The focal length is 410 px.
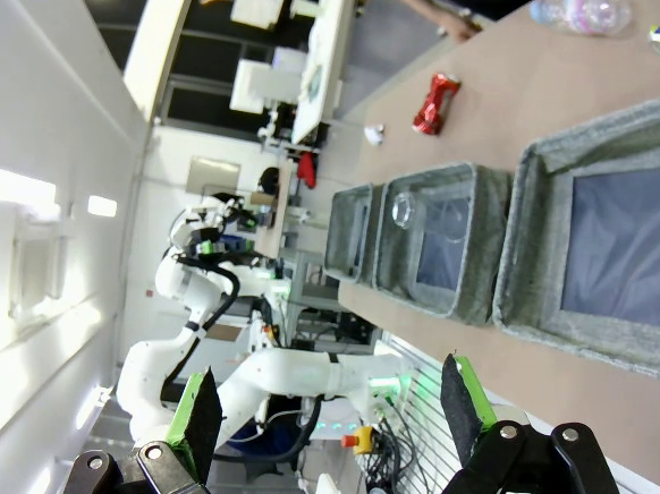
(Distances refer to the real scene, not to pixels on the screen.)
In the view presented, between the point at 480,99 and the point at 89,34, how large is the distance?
12.571 feet

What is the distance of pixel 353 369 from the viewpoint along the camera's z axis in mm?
1028

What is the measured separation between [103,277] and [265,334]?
3.241m

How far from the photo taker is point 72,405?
11.579 feet

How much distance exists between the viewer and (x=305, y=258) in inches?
103.18

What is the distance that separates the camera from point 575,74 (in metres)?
0.441

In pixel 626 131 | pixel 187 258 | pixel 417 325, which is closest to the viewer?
pixel 626 131

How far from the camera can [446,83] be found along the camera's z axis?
716 millimetres

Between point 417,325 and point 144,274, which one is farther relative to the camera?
point 144,274

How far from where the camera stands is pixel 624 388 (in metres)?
0.324

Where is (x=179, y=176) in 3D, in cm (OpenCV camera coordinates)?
(-226.4, -109.1, 595.4)

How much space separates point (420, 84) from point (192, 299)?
0.775 meters

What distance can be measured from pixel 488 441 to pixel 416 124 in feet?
2.476

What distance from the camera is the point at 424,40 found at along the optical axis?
103.53 inches

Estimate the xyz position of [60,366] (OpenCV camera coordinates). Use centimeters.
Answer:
(-259.1, 112.7, 328.7)

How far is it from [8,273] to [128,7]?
12.573 feet

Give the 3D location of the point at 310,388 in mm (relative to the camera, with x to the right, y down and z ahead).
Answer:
(-48, 346, 978)

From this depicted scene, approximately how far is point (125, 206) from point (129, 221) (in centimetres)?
35.0

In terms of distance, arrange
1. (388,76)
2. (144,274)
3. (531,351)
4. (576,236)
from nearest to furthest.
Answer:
(576,236)
(531,351)
(388,76)
(144,274)

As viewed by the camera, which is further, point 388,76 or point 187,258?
point 388,76

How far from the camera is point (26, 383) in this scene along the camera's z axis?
2.430m

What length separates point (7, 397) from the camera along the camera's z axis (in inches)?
81.74
